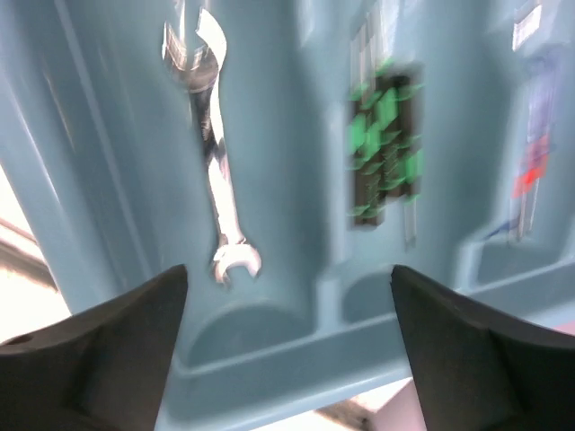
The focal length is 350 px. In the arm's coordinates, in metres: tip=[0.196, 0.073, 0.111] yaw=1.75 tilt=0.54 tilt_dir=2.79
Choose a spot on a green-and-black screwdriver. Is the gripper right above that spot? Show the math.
Green-and-black screwdriver: at (386, 148)
Spot straight below the gripper: (241, 194)
Gap right in the image: about 0.107 m
Gap up in the image: about 0.027 m
Image right, in the arm's axes = (cos(yaw), sin(yaw)) = (cos(1.75), sin(1.75)) = (-0.178, 0.984)
Image up, in the arm's axes = (-sin(yaw), cos(yaw)) = (-0.984, -0.178)
Move = gap right * image right + gap up * image up = 0.107 * (-0.178, 0.984) + 0.027 * (-0.984, -0.178) = (-0.046, 0.100) m
Goal = tip + move = (0.196, 0.073) + (-0.046, 0.100) = (0.150, 0.173) m
Distance to move = sqrt((-0.046)^2 + 0.100^2) = 0.110 m
Lined up (within 0.02 m)? 0.110 >= 0.02, so no
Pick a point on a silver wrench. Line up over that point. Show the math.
Silver wrench: at (216, 171)
Spot straight below the gripper: (241, 194)
Gap right in the image: about -0.016 m
Gap up in the image: about 0.018 m
Image right, in the arm's axes = (cos(yaw), sin(yaw)) = (cos(1.75), sin(1.75)) = (-0.178, 0.984)
Image up, in the arm's axes = (-sin(yaw), cos(yaw)) = (-0.984, -0.178)
Move = gap right * image right + gap up * image up = -0.016 * (-0.178, 0.984) + 0.018 * (-0.984, -0.178) = (-0.015, -0.019) m
Goal = tip + move = (0.196, 0.073) + (-0.015, -0.019) = (0.181, 0.054) m
Distance to move = sqrt((-0.015)^2 + (-0.019)^2) = 0.024 m
Lined up to begin with (within 0.02 m)? 0.024 >= 0.02, so no
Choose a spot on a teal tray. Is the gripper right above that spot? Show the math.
Teal tray: at (296, 377)
Spot straight below the gripper: (241, 194)
Gap right in the image: about 0.021 m
Gap up in the image: about -0.116 m
Image right, in the arm's axes = (cos(yaw), sin(yaw)) = (cos(1.75), sin(1.75)) = (-0.178, 0.984)
Image up, in the arm's axes = (-sin(yaw), cos(yaw)) = (-0.984, -0.178)
Move = gap right * image right + gap up * image up = 0.021 * (-0.178, 0.984) + (-0.116) * (-0.984, -0.178) = (0.110, 0.041) m
Goal = tip + move = (0.196, 0.073) + (0.110, 0.041) = (0.306, 0.114) m
Distance to move = sqrt(0.110^2 + 0.041^2) = 0.117 m
Lined up (within 0.02 m)? 0.117 >= 0.02, so no
